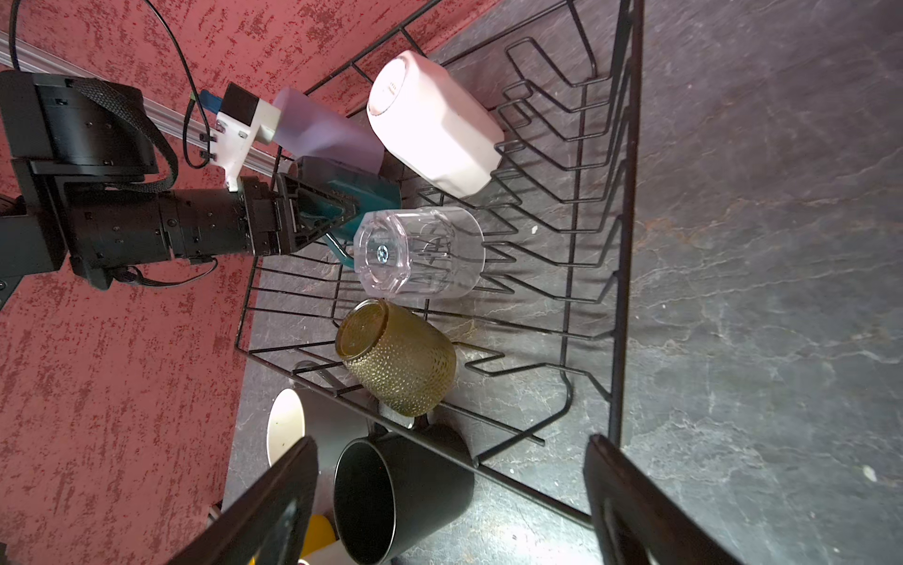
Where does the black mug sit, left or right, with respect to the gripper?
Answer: left
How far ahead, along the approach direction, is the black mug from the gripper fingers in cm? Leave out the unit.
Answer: 7.9
